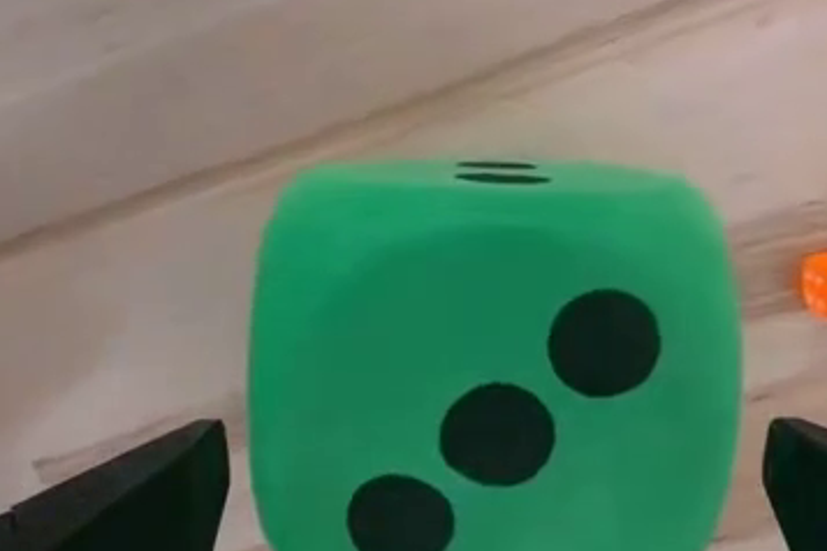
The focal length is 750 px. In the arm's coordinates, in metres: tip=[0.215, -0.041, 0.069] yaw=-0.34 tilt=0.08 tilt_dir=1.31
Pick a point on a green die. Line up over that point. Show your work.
Green die: pixel (492, 401)
Spot straight below the gripper: (502, 446)
Error right in the picture ≈ -0.002 m
Error up in the picture ≈ 0.008 m
Picture right, in the arm's axes = (cos(yaw), sin(yaw)) = (cos(-0.34), sin(-0.34)) = (0.943, -0.333)
Picture up, in the arm's axes = (-sin(yaw), cos(yaw)) = (0.333, 0.943)
Move = error right × picture right + error up × picture up = -0.002 × (0.943, -0.333) + 0.008 × (0.333, 0.943) = (0.001, 0.008) m
Goal = tip + move = (0.215, -0.041) + (0.001, 0.008) = (0.216, -0.033) m
Distance to move = √(0.001² + 0.008²) = 0.008 m
Lined up before moving (within 0.02 m)? 0.008 < 0.02, so yes
